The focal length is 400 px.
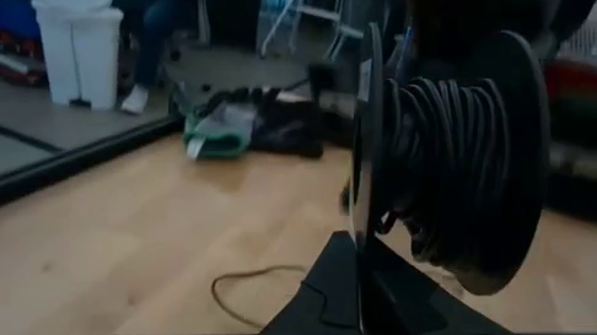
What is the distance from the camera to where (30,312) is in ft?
0.841

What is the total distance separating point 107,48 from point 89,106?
0.421 metres

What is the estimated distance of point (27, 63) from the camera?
2877 mm

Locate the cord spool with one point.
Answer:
[460, 163]

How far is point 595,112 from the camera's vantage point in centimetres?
16.6

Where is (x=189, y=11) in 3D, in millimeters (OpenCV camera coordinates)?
(-729, -1054, 2792)

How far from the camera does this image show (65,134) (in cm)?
228.8

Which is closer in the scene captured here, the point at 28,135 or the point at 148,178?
the point at 148,178

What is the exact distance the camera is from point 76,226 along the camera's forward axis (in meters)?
0.340

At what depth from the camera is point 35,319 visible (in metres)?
0.252

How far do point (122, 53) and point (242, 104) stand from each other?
8.893 feet

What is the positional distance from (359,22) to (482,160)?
326.3 cm

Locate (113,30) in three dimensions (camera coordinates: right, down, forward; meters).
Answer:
(-1.105, -0.825, 2.501)

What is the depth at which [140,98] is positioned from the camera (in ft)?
9.015

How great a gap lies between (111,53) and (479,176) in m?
2.822

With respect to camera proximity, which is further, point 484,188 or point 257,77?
point 257,77

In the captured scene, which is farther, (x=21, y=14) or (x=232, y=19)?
(x=232, y=19)

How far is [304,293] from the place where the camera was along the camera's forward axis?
0.070 metres
